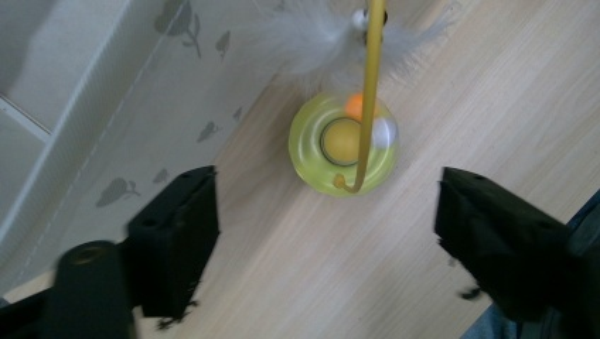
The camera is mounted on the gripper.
(1) What's the camera's distance to the spot at pixel <515, 105>? Reply in plain English.
Solution: 27.6 cm.
(2) Along the viewing direction, how far away is the spot at pixel <238, 157>? Reply in plain English.
Solution: Roughly 30.0 cm from the viewpoint.
(3) I wonder if the spot at pixel <273, 204> is further away from the camera than the spot at pixel <74, 149>.
Solution: Yes.
(4) Quick check: how far is the spot at pixel <515, 105> from the spot at pixel <74, 149>? Reply in plain English.
Solution: Around 32.7 cm, point to point.
(5) If I'm looking through this camera, how far away is the spot at pixel <449, 24>? Reply in plain English.
Solution: Roughly 27.5 cm from the viewpoint.
(6) Where along the depth axis is the spot at pixel <544, 171>, counting from the camera? Reply in plain English.
Solution: 27.9 cm or so.
